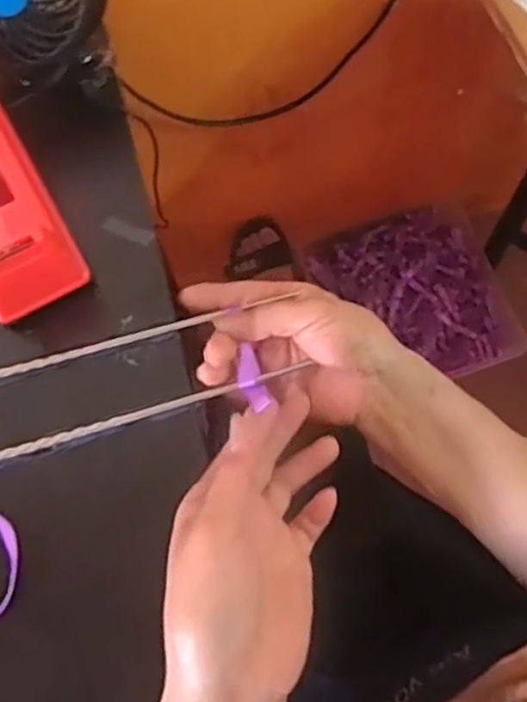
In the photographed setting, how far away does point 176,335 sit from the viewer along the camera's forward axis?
43.4 centimetres

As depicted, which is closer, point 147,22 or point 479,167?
point 147,22

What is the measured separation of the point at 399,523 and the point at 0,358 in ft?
0.98

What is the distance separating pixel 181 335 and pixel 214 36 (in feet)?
1.16

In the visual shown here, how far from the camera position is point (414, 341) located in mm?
1083

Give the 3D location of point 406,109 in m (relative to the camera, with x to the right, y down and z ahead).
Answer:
(0.199, -0.336, 0.873)

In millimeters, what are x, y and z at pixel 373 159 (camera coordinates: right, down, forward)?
(167, -291, 966)

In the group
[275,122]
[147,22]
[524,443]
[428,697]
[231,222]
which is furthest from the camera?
[231,222]

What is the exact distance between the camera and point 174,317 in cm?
43.9

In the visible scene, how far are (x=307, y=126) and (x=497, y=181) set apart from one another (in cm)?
34.0

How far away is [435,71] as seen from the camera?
2.625 feet

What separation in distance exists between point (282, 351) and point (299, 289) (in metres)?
0.04

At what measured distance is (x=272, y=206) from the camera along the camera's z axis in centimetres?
99.6

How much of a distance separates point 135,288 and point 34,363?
7.5 centimetres

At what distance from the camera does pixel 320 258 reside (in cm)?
114.5

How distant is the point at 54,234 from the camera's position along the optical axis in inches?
16.25

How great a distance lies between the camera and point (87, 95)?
1.594 feet

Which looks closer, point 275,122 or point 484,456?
point 484,456

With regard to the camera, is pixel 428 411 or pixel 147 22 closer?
pixel 428 411

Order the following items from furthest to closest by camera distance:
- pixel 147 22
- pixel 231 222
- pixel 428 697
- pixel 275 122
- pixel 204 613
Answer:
pixel 231 222 > pixel 275 122 > pixel 147 22 > pixel 428 697 > pixel 204 613

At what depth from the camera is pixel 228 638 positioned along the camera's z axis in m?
0.32

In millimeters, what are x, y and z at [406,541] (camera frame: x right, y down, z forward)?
(107, 133, 516)

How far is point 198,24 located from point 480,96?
16.72 inches
